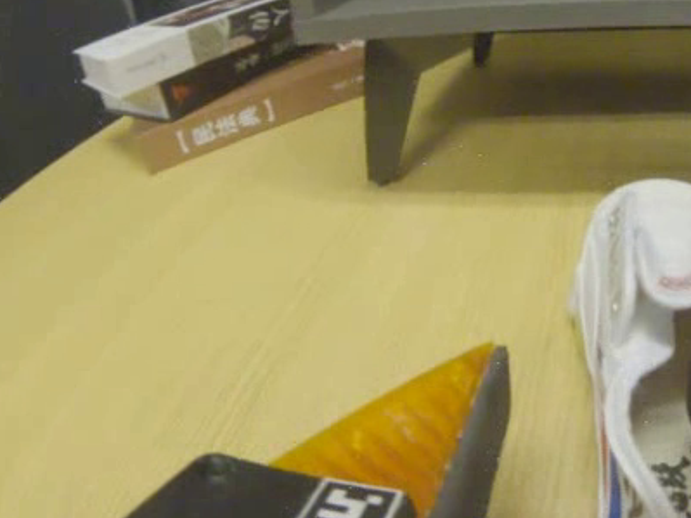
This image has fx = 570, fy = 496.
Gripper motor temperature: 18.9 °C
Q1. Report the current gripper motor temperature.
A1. 18.9 °C

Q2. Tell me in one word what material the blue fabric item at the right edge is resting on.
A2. Wood (the fabric item is mainly white, not blue)

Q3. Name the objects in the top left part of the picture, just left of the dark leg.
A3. A stack of books

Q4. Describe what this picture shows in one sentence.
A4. A gripper with an orange, ribbed finger reaches over a light wooden surface that holds a stack of books, a dark raised stand and a white fabric item.

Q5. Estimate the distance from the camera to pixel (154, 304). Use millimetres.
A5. 348 mm.

